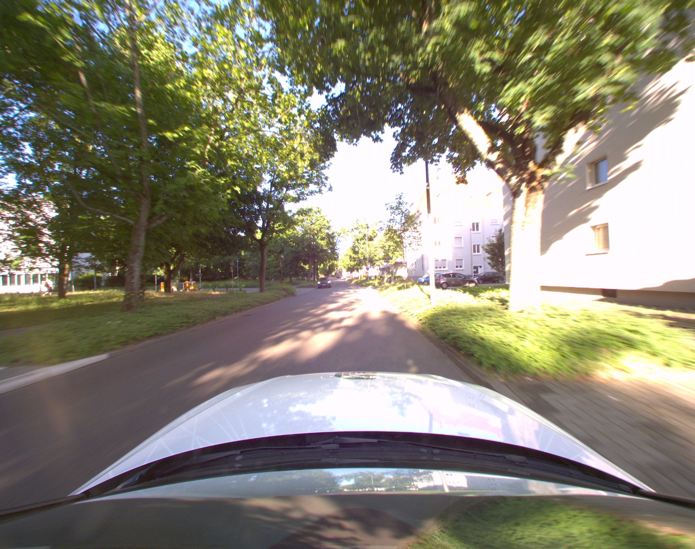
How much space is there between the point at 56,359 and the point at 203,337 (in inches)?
106

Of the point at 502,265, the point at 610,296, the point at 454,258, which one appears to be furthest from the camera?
the point at 454,258

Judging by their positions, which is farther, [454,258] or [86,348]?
[454,258]

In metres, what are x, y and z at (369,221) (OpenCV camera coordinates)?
(3.33, -9.85, 50.49)

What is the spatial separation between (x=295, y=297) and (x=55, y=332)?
14580mm

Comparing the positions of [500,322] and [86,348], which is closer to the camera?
[500,322]

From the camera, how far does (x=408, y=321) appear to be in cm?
844

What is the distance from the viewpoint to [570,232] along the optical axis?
1204 centimetres

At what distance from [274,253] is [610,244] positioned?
156ft

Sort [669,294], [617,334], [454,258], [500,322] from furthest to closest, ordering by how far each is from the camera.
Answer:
[454,258] > [669,294] > [500,322] > [617,334]

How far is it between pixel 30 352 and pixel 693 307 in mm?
16904

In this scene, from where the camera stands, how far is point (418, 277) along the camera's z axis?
39461 mm

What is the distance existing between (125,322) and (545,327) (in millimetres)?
9619

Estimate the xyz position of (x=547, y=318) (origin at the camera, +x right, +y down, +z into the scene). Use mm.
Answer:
(3200, 739, 4255)

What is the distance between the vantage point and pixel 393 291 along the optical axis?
1703 cm

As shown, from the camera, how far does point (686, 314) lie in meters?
7.00

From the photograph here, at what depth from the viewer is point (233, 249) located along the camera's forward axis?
27.1 metres

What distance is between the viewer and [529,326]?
3.96m

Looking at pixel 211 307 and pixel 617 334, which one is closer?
pixel 617 334

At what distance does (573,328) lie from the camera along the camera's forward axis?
3875mm

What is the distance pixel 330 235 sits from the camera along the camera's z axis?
150 feet

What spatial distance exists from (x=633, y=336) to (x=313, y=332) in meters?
6.18

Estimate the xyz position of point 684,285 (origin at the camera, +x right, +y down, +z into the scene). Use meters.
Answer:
(10.26, 0.37, 8.02)
